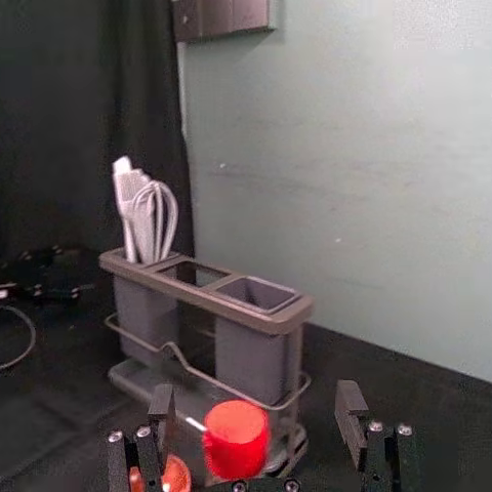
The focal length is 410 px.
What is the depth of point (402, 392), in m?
0.47
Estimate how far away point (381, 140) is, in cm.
77.5
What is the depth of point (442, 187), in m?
0.73
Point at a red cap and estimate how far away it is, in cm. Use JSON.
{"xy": [236, 435], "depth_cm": 17.9}
